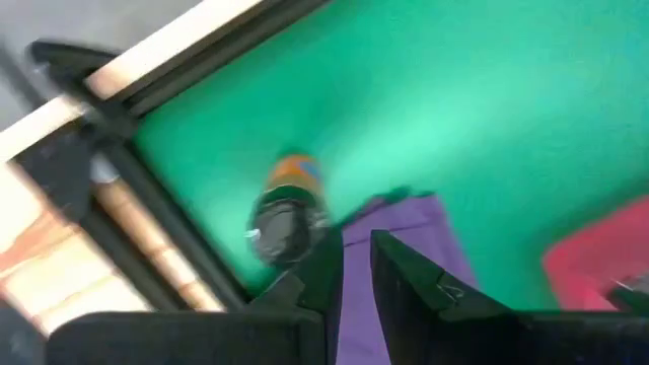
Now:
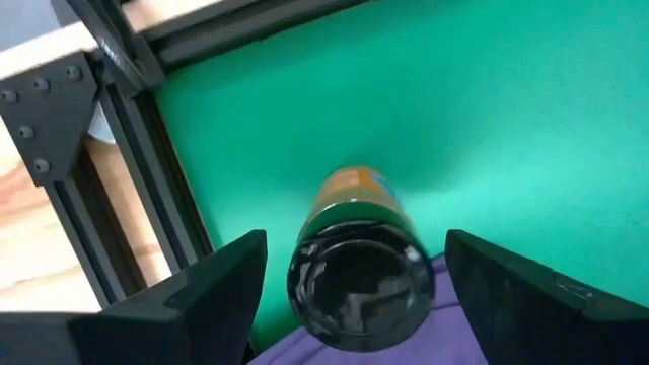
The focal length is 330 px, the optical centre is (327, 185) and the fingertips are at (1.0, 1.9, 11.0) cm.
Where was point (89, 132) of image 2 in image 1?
[91, 179]
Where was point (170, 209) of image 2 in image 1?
[168, 217]
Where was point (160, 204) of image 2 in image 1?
[160, 215]
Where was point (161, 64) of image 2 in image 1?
[134, 116]
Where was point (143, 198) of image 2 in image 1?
[145, 214]
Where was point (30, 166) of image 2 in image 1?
[57, 213]
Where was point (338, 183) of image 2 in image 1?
[278, 172]
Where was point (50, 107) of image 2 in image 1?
[59, 168]
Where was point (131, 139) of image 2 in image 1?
[125, 175]
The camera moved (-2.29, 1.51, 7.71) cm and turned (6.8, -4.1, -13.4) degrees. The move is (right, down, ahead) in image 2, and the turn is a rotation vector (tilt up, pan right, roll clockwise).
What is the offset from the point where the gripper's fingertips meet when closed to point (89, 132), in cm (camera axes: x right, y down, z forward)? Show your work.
Match in image 1: (91, 179)
Lens distortion: small
Corrected for the turn = (91, 179) rotated by (-6.8, 4.1, 13.4) degrees = (129, 168)
Disparity in x = 129 - 89 = 40 px
Pixels from centre = 129 - 327 = -198 px
Depth = (focal length × move right - pixels from centre × move ahead) / disparity = (330 × (-2.29) - (-198) × 7.71) / 40 = (-755.7 - (-1526.58)) / 40 = 770.88 / 40 = 19.3 cm
Right of the camera ≈ -14.1 cm
Down from the camera ≈ -3.2 cm
Offset = (right, down, depth) - fingertips = (-14.1, -3.2, 19.3) - (1.0, 1.9, 11.0) = (-15.1, -5.1, 8.3) cm
Between the fingers? no
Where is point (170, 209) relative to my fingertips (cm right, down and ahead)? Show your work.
Match in image 1: (168, 217)
Lens distortion: small, but the point shifts too little to triangulate reliably
Depth ≈ 19.2 cm
Right of the camera = (x - centre x) × depth / focal length = (170 - 327) × 19.2 / 330 = -9.1 cm
Down from the camera = (y - centre y) × depth / focal length = (209 - 185) × 19.2 / 330 = 1.4 cm
Offset = (right, down, depth) - fingertips = (-9.1, 1.4, 19.2) - (1.0, 1.9, 11.0) = (-10.1, -0.5, 8.2) cm
Between the fingers? no
